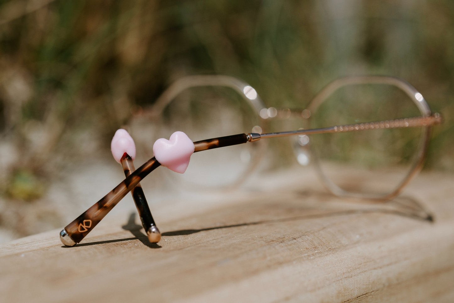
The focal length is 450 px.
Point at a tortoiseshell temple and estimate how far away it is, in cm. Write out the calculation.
Position in the image: (215, 143)
Edge pixels: (60, 233), (435, 113)
Span in pixels = √((435 - 60)² + (233 - 113)²) = 394 px
Actual span ≈ 11.1 cm
Depth = focal length · actual span / span in pixels = 450 · 11.1 / 394 = 12.7 cm
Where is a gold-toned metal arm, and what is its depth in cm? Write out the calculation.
Position in the image: (359, 126)
Edge pixels: (248, 137), (441, 120)
Span in pixels = √((441 - 248)² + (137 - 120)²) = 194 px
Actual span ≈ 6.9 cm
Depth = focal length · actual span / span in pixels = 450 · 6.9 / 194 = 16.0 cm
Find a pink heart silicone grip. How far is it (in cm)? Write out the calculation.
Position in the image: (174, 151)
Edge pixels: (154, 155), (194, 148)
Span in pixels = √((194 - 154)² + (155 - 148)²) = 41 px
Actual span ≈ 1.1 cm
Depth = focal length · actual span / span in pixels = 450 · 1.1 / 41 = 12.1 cm
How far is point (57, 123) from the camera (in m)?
0.22
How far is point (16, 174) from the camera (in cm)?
20.2
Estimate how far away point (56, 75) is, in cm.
22.6
